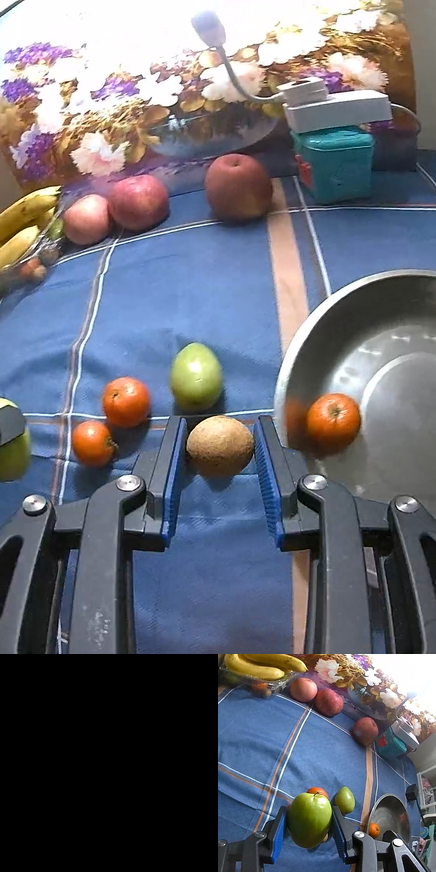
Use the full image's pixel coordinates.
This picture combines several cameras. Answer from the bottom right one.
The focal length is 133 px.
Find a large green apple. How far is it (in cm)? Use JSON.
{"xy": [309, 819], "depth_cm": 9.5}
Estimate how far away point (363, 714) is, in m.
0.367
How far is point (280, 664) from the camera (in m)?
0.227
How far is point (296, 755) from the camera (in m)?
0.248
